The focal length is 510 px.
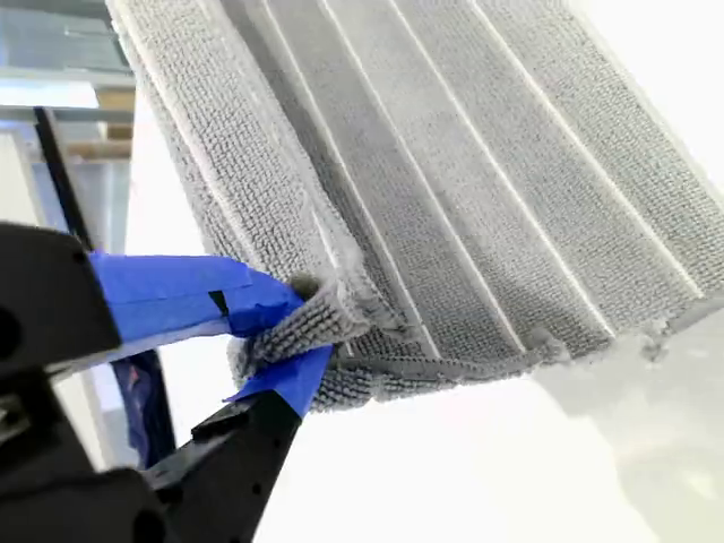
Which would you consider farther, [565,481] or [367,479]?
[367,479]

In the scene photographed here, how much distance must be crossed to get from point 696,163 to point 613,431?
3.83 inches

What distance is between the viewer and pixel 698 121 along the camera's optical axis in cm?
16.2

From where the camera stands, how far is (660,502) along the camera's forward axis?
0.582 feet

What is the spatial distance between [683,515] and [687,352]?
0.182 feet

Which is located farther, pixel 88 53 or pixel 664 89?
pixel 88 53

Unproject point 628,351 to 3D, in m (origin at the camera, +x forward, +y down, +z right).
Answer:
(0.183, 0.029, 0.093)

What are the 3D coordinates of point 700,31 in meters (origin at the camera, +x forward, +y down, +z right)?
(0.159, -0.075, 0.104)

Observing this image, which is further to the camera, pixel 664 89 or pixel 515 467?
pixel 515 467

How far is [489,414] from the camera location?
22.8cm

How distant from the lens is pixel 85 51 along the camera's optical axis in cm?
237.8

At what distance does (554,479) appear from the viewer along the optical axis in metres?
0.207

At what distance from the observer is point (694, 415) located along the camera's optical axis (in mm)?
169

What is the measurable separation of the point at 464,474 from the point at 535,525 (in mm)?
39

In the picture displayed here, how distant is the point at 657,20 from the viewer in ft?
0.550

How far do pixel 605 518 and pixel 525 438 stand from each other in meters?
0.040

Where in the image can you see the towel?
[453,170]

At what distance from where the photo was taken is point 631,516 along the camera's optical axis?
185 mm
